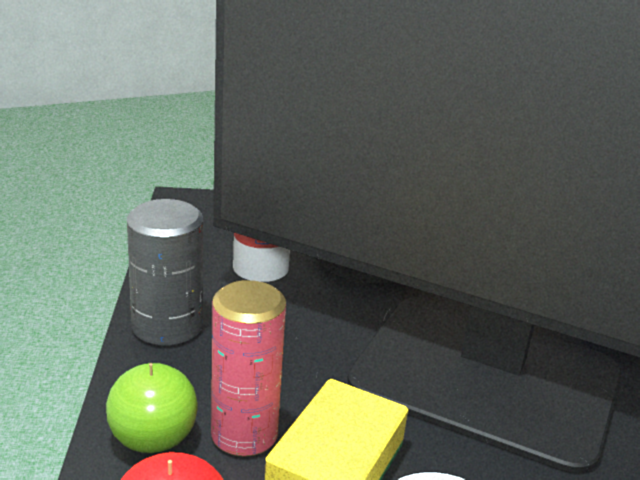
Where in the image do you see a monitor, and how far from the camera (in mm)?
[452,193], 693 mm

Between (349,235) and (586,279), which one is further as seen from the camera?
(349,235)

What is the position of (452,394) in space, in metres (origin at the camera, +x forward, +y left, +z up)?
(0.721, -0.114, -0.133)

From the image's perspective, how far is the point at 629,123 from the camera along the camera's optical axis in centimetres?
60.7

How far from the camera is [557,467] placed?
663mm

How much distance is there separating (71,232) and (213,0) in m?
1.324

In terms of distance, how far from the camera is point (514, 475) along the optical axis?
656 mm

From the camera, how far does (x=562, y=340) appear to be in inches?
31.68

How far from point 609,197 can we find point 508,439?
0.687 ft

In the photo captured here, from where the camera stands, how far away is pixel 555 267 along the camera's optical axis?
2.231 ft

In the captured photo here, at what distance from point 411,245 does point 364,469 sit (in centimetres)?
21.5

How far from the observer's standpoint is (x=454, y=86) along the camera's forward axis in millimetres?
653

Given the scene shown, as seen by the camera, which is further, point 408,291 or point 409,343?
point 408,291

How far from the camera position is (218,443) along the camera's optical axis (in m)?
0.651

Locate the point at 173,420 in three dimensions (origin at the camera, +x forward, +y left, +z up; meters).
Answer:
(0.620, 0.109, -0.134)

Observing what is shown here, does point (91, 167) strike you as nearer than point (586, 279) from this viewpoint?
No

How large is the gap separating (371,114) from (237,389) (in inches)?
9.88

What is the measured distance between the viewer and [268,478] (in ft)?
1.982
